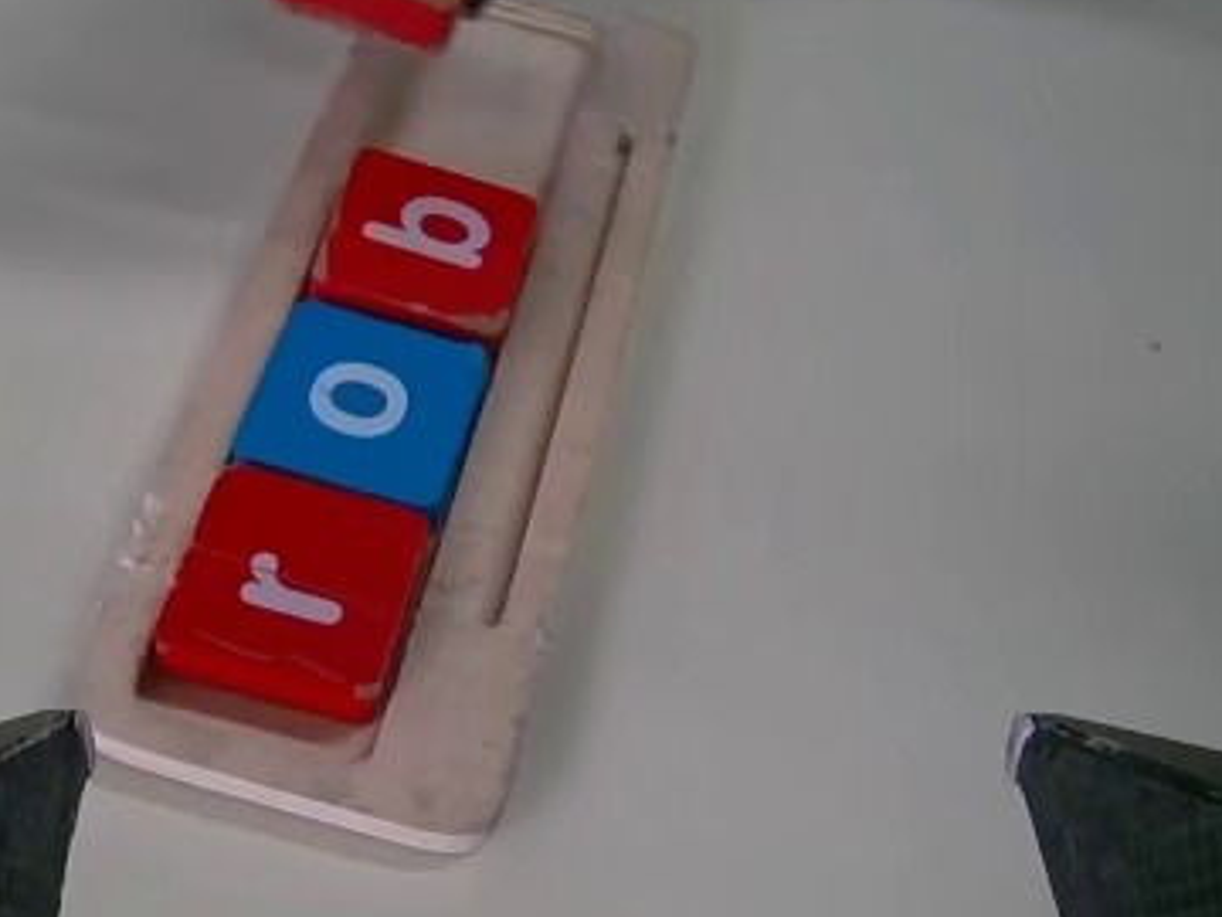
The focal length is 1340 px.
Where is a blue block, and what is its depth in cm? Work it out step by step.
Pixel: (364, 402)
Endpoints: (262, 374), (470, 435)
Size in pixels = sqrt((470 - 262)^2 + (435 - 374)^2) = 217 px
True size ≈ 3.2 cm
Distance from the camera = focal length * true size / size in pixels = 1340 * 3.2 / 217 = 19.8 cm
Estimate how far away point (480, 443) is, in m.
0.20
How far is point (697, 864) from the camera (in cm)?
18.0
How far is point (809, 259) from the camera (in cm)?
23.1
